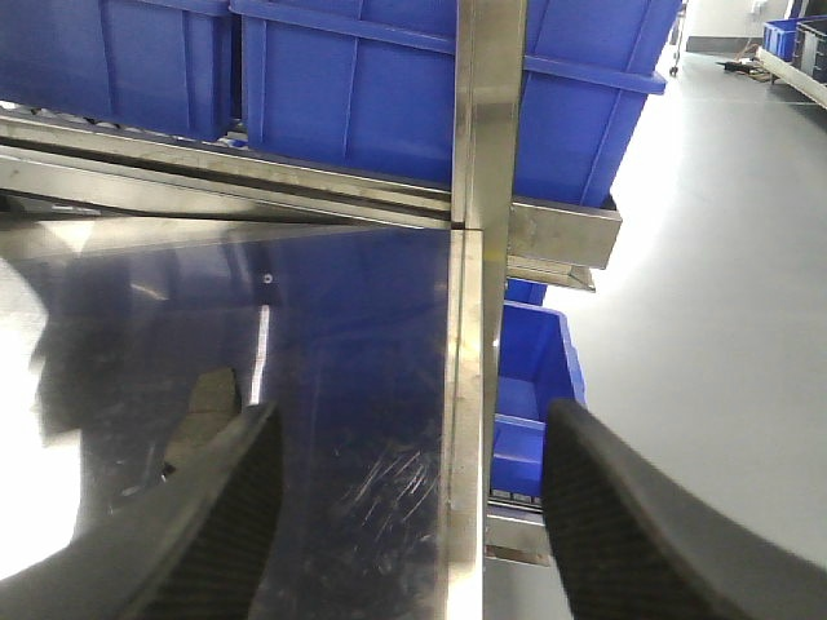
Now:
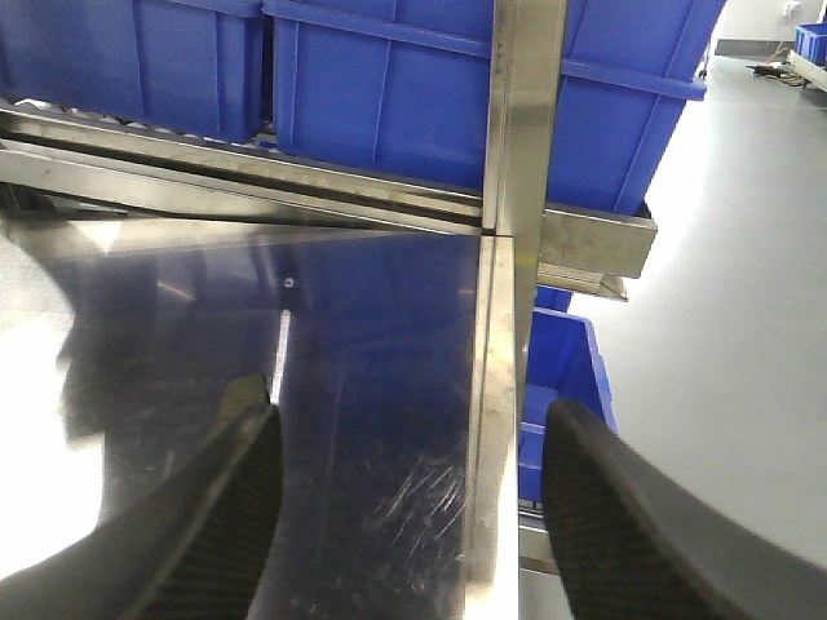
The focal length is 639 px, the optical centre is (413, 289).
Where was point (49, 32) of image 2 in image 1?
[16, 33]
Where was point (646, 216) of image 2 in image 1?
[612, 208]
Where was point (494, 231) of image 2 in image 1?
[463, 225]
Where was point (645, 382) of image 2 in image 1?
[620, 374]
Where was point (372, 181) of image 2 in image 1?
[343, 177]
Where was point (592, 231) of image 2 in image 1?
[559, 224]
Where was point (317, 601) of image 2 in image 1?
[287, 583]
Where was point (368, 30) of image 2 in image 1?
[336, 28]
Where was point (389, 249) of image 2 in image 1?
[360, 244]
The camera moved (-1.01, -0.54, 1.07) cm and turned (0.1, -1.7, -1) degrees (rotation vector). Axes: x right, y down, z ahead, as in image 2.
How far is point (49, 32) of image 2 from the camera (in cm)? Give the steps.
Same point in image 1: (16, 33)
Lens distortion: small
Without the rotation = (16, 33) rotated by (-0.1, 1.7, 1) degrees = (46, 32)
Disparity in x = 46 - 49 = -3 px, too small to triangulate
Depth by eye ~ 77.3 cm
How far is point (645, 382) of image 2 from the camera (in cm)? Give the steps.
Same point in image 1: (620, 374)
Lens distortion: small
Without the rotation = (620, 374) rotated by (-0.1, 1.7, 1) degrees = (640, 380)
Disparity in x = 640 - 645 = -5 px, too small to triangulate
Depth by eye ~ 162.7 cm
